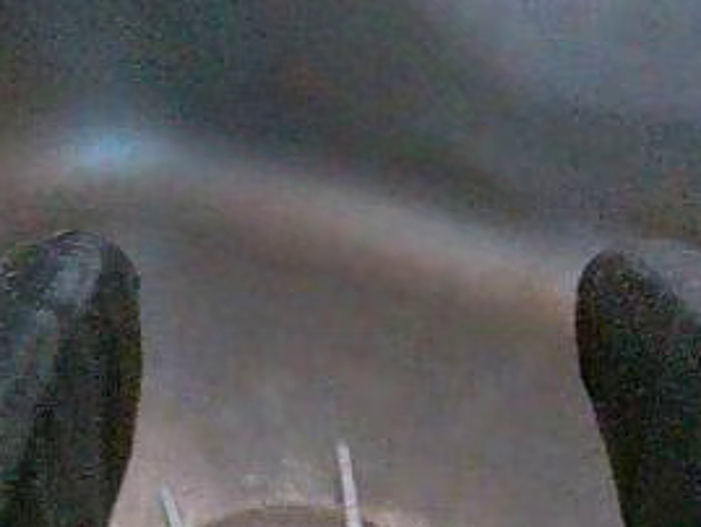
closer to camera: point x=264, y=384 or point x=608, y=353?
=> point x=608, y=353
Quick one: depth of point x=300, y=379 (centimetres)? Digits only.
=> 31.6
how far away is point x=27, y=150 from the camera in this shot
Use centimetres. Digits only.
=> 35.0
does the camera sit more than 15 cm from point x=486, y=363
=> Yes.
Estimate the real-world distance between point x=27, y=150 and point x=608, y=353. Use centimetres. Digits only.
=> 29.2
